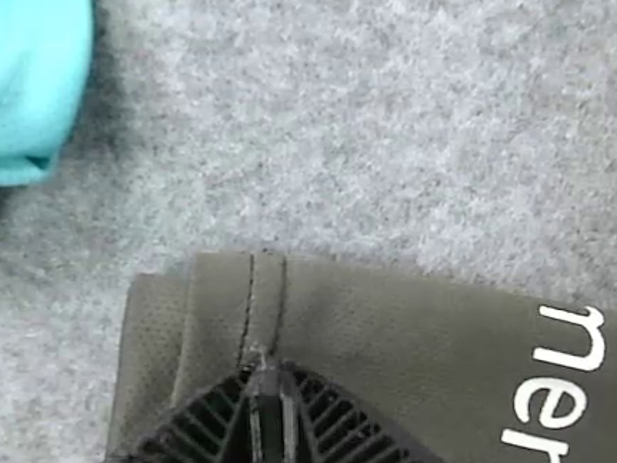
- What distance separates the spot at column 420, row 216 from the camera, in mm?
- 135 millimetres
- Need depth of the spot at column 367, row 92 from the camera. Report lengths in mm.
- 136 millimetres
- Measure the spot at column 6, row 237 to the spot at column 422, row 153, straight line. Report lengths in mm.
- 86 millimetres
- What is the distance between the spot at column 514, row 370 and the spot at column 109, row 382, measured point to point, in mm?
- 80 millimetres
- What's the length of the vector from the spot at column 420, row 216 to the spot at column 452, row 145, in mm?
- 16 millimetres
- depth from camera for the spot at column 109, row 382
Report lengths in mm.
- 131 millimetres
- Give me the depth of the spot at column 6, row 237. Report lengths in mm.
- 130 millimetres
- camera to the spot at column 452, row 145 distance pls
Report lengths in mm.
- 136 millimetres
